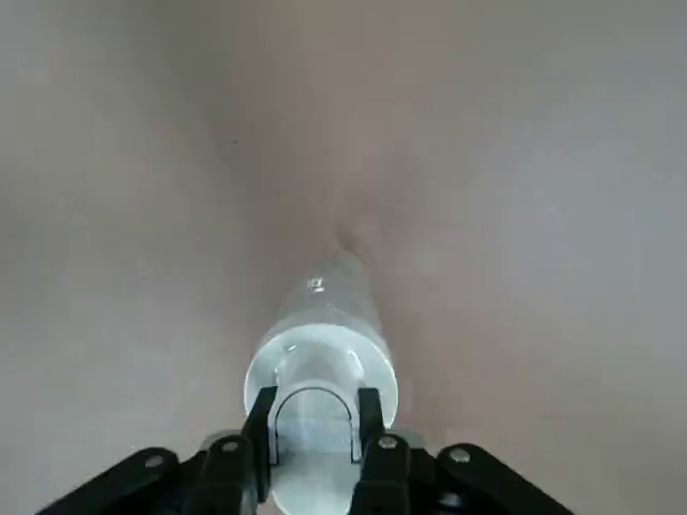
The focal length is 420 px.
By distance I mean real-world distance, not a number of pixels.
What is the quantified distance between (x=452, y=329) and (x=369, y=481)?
0.386 metres

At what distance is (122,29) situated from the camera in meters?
0.391

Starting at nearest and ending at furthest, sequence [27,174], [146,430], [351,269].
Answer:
[351,269]
[27,174]
[146,430]

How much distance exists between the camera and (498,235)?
1.444 ft

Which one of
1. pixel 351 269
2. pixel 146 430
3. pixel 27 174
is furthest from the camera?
pixel 146 430

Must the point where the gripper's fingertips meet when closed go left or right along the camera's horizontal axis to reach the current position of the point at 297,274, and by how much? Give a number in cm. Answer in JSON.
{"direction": "left", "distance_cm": 4.1}

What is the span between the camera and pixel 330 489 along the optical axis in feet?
0.405

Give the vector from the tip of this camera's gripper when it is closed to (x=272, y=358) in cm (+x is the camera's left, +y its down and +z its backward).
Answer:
(1.9, -1.7, -0.3)

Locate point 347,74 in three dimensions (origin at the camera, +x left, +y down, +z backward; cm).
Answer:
(-0.2, -18.2, -40.7)

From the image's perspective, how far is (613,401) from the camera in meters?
0.479

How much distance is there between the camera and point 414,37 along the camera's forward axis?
0.403 metres

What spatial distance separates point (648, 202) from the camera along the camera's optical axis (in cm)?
44.1

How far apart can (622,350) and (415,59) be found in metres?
0.393

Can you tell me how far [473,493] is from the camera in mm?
91

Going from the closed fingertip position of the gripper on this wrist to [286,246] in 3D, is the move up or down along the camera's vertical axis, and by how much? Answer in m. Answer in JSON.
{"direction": "up", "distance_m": 0.068}

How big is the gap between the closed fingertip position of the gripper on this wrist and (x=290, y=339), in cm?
2.7

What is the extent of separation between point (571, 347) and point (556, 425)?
97 mm

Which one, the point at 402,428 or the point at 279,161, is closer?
the point at 279,161

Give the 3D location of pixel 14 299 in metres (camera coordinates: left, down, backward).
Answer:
(0.345, 0.042, -0.430)

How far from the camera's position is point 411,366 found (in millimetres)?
461

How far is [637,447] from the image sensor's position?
1.610ft

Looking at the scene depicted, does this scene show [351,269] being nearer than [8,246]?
Yes

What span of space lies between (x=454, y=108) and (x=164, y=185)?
30.2cm

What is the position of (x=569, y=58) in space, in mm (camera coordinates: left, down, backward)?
(-225, -201, -413)

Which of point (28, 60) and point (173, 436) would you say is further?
point (173, 436)

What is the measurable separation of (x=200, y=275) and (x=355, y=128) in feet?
0.723

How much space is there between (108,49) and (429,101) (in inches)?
12.36
